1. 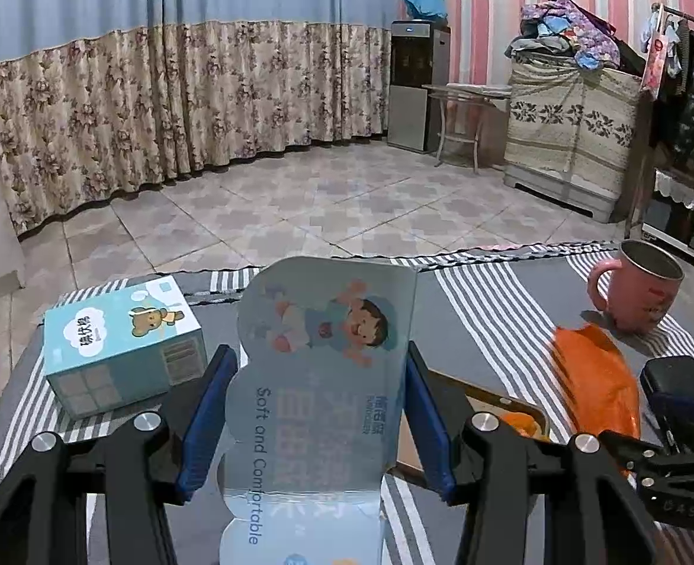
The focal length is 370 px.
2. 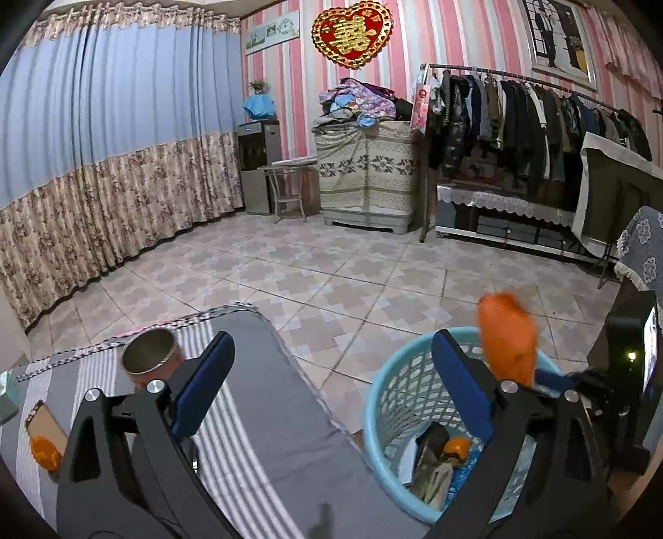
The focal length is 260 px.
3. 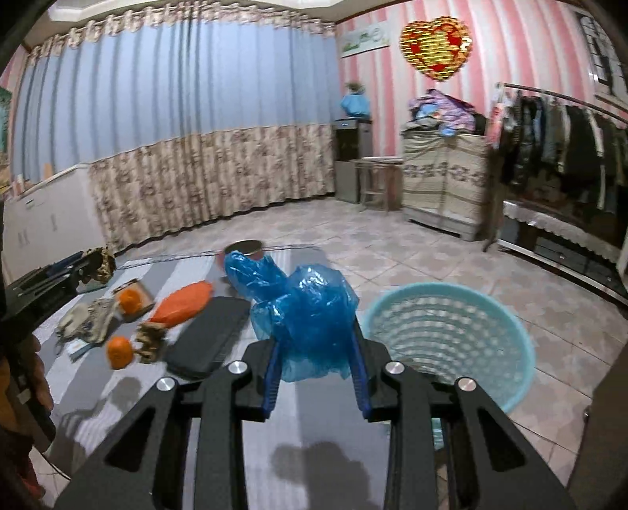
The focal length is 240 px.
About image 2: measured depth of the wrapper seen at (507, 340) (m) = 0.20
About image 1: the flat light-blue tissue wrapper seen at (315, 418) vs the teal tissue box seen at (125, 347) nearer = flat light-blue tissue wrapper
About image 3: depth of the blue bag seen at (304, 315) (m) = 0.10
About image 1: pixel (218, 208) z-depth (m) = 1.66
